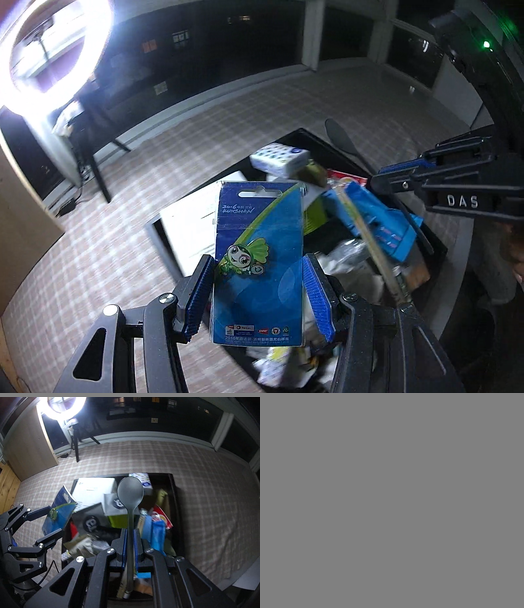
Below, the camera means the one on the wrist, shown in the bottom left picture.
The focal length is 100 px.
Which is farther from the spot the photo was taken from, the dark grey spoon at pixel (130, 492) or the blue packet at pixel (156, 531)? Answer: the blue packet
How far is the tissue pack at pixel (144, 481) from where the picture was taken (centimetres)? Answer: ~23.7 centimetres
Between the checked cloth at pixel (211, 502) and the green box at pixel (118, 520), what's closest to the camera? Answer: the green box
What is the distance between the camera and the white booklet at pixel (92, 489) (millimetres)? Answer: ~250 millimetres
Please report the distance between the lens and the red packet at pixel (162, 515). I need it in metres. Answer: ~0.218 metres
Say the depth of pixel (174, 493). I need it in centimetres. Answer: ~24.7 centimetres
